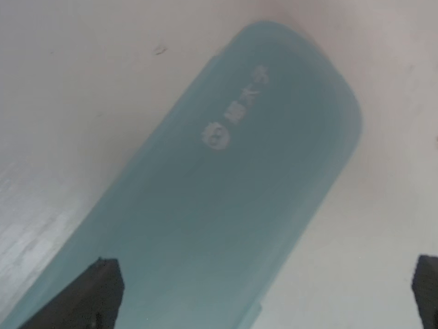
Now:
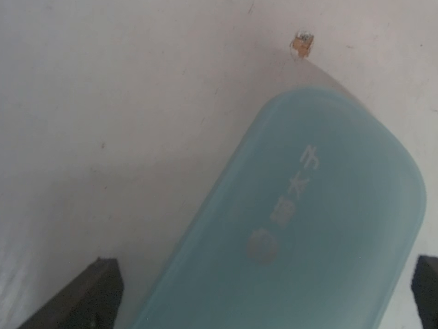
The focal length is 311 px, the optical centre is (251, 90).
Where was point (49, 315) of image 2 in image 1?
on the gripper
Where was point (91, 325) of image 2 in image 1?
on the gripper
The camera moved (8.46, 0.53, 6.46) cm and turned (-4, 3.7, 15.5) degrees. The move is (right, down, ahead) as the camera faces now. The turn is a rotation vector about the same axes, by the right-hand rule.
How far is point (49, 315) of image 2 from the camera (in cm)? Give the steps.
In image 1: it moves with the camera, so can't triangulate
Estimated depth ~ 7.0 cm
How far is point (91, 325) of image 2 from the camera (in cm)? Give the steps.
In image 1: it moves with the camera, so can't triangulate
Estimated depth ~ 8.1 cm
